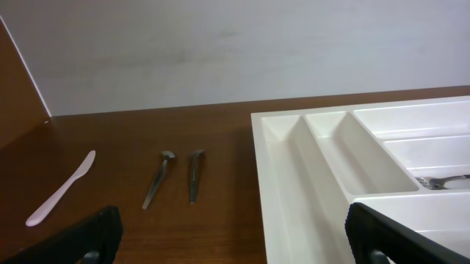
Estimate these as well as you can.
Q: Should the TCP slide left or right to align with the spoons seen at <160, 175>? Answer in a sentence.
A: To reach the spoons seen at <160, 175>, the hand has to go left.
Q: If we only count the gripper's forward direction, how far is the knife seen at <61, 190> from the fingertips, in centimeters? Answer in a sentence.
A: In the pointing direction, the distance still to close between the jaws and the knife seen at <61, 190> is 22.2 cm.
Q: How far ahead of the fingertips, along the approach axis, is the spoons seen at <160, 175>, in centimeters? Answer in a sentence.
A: Moving straight along its axis, the tool tip reaches the level of the spoons seen at <160, 175> after 24.2 cm.
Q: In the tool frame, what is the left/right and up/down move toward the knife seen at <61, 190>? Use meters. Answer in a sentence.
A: To line the gripper up with the knife seen at <61, 190> in its own frame, it should move 0.275 m to the left and 0.173 m down.
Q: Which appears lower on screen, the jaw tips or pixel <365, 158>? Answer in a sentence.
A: The jaw tips are lower in the camera image.
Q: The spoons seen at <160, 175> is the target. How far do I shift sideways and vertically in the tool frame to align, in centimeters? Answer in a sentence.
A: Aligning the claw with the spoons seen at <160, 175> in the gripper frame takes 12.1 cm to the left and 15.8 cm down.
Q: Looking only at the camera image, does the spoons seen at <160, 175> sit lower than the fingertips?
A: No.
